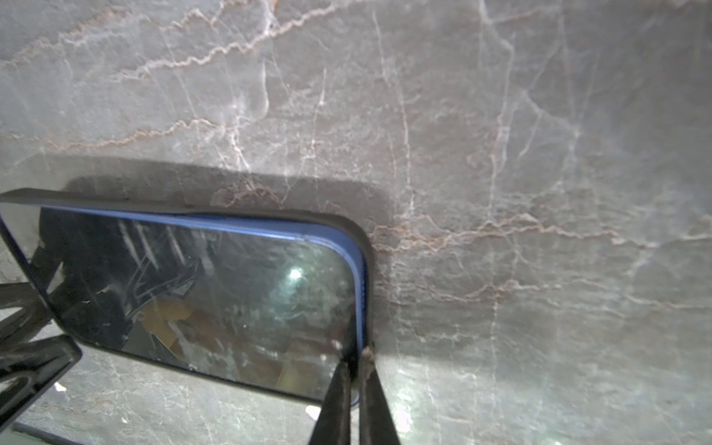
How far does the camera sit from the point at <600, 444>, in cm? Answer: Around 9.4cm
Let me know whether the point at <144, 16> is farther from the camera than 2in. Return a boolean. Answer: True
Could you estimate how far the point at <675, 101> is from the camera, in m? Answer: Around 0.061m
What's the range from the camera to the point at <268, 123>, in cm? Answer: Around 8.4cm
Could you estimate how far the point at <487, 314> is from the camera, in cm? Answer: Around 8.8cm
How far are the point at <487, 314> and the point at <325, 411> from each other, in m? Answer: Around 0.055m
